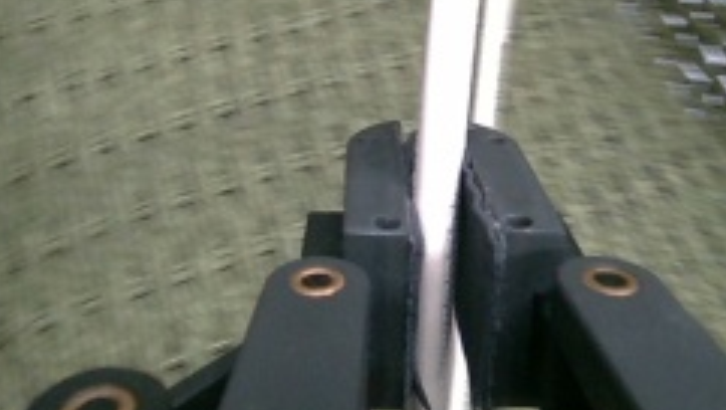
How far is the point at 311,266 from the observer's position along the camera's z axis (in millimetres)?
74

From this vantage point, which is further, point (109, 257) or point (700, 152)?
point (700, 152)

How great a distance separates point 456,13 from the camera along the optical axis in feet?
0.283

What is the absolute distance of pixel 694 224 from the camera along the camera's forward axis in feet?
0.726

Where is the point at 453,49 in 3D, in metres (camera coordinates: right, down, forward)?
(0.012, -0.021, 0.087)

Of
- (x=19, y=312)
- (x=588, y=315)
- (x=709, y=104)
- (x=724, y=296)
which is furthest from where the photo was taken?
(x=709, y=104)

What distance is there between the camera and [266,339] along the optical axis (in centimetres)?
6.3

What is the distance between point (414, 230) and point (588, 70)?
0.594 feet

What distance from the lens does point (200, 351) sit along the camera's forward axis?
18.4 cm

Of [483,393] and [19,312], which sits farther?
[19,312]

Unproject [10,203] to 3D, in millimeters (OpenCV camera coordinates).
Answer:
(-104, -1, 191)

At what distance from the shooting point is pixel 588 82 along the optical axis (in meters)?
0.238

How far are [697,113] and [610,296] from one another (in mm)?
199

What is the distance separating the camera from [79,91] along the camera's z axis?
207 millimetres

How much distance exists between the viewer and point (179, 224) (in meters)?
0.197

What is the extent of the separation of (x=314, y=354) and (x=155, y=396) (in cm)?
1.5

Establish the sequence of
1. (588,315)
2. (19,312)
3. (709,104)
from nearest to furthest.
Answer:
(588,315), (19,312), (709,104)

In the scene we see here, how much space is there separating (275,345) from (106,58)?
0.592ft

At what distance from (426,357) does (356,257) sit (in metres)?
0.021

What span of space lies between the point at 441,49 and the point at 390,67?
14.2 cm

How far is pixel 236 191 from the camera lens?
0.667ft

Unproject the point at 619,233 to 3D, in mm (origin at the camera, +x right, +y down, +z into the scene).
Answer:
(84, 9, 216)
